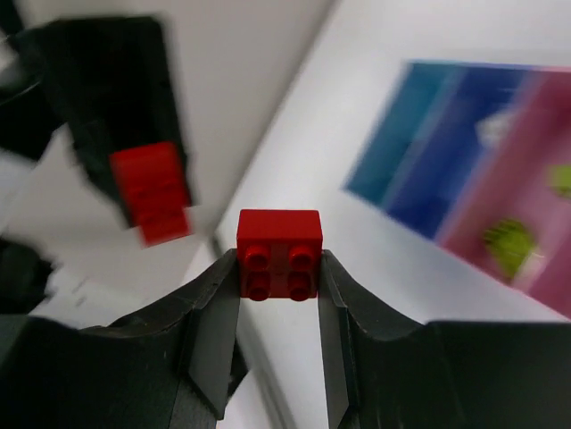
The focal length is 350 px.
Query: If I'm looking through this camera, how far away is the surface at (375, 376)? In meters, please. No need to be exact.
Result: The depth is 0.05 m.
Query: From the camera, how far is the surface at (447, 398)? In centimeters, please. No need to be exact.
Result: Somewhere near 3 cm.
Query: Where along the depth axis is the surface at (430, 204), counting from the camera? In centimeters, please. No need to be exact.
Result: Estimated at 40 cm.
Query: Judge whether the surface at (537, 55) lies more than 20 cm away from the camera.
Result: yes
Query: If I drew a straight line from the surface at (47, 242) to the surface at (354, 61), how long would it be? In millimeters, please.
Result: Straight line: 724 mm.
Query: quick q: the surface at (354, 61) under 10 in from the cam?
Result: no
